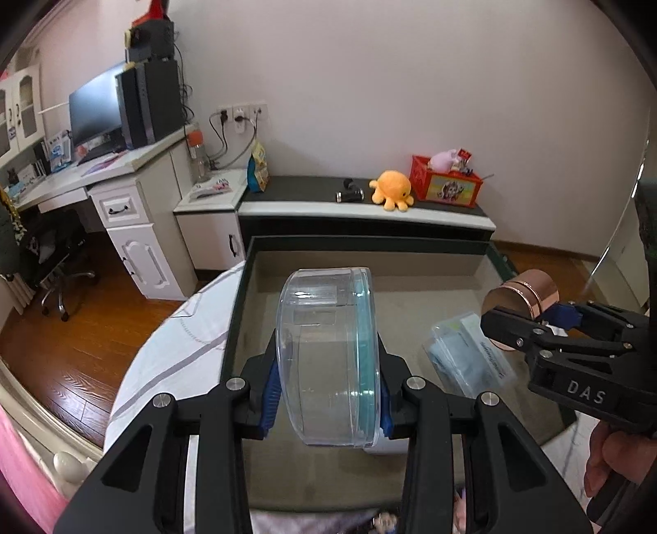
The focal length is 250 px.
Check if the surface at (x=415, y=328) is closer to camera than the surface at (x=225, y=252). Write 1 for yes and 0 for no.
1
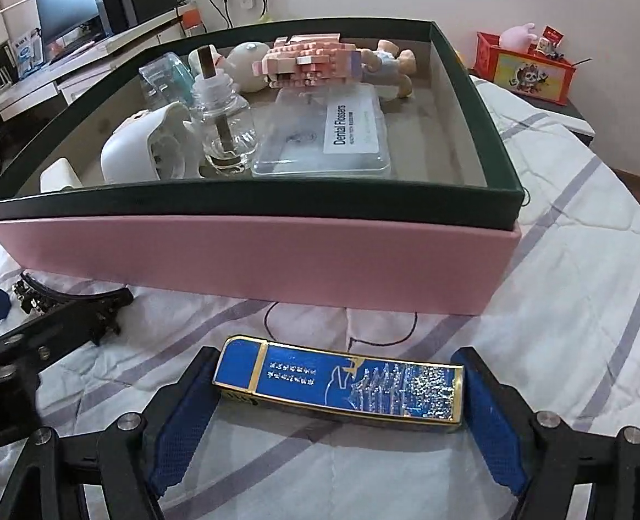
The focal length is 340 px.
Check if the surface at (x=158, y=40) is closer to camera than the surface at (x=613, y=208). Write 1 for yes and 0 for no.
0
